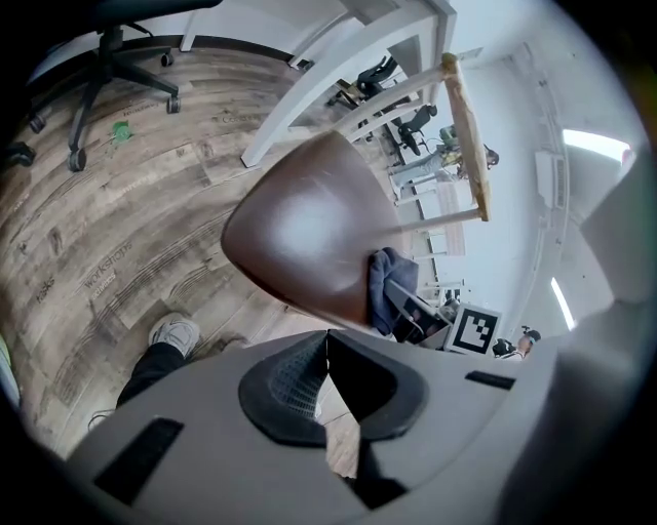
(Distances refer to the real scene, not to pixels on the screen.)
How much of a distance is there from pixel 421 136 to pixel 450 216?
3165mm

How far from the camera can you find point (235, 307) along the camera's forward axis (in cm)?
45.8

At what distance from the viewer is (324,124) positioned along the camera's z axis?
3.158 feet

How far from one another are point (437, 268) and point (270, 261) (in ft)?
14.754

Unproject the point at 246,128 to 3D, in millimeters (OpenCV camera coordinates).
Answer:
(-353, -582, 527)

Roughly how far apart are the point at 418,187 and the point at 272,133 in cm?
358.1

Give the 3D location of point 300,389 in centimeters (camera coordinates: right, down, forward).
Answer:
(-1.5, 7.8, 7.5)

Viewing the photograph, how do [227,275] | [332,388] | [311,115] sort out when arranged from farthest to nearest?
[311,115]
[332,388]
[227,275]

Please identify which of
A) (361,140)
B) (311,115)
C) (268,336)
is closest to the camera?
(268,336)

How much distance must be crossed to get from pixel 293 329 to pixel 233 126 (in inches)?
35.69

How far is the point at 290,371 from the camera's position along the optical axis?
69 millimetres

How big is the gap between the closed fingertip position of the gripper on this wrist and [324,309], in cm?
7.3

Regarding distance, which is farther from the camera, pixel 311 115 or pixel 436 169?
pixel 436 169

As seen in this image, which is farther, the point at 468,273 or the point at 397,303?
the point at 468,273

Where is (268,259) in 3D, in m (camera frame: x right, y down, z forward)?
(-0.053, 0.002, 0.139)

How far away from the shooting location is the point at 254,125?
553mm

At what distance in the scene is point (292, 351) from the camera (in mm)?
78

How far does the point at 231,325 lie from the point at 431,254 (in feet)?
7.994

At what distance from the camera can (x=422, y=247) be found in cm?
287.7

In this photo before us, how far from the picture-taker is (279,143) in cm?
65.4

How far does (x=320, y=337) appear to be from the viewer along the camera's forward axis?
0.313ft

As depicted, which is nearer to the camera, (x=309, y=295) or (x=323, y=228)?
(x=309, y=295)

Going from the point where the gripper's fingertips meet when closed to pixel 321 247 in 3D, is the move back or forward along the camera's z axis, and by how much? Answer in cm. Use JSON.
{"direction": "forward", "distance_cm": 7.7}

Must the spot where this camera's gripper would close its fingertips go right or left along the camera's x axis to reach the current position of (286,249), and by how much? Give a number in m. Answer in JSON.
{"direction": "left", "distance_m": 0.047}

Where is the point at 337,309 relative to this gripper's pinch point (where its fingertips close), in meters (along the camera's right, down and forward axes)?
(0.007, 0.013, 0.086)

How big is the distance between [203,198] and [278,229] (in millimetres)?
472

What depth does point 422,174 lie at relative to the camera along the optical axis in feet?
5.321
